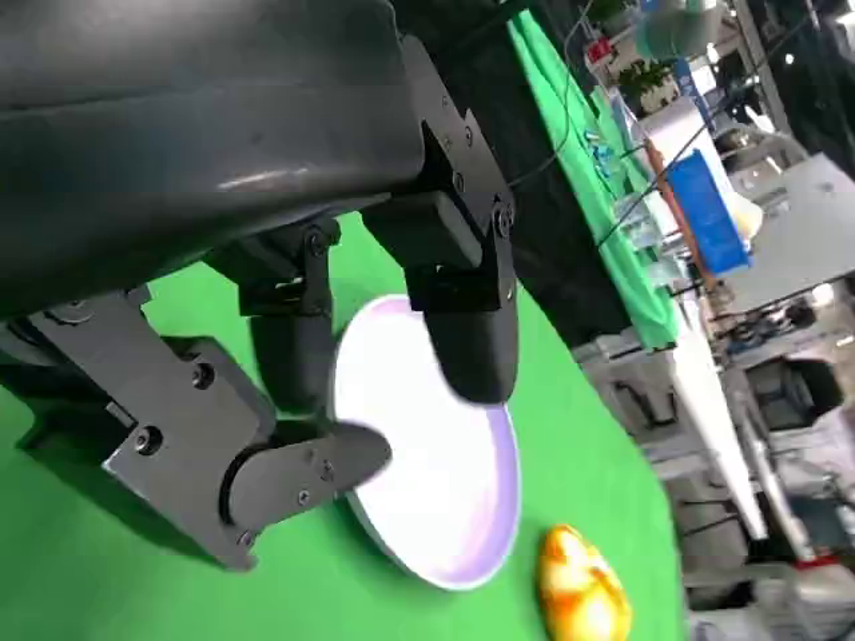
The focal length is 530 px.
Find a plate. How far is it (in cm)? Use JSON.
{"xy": [446, 501], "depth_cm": 36.7}
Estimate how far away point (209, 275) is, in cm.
27.9
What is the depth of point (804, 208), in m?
1.356
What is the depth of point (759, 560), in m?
2.667
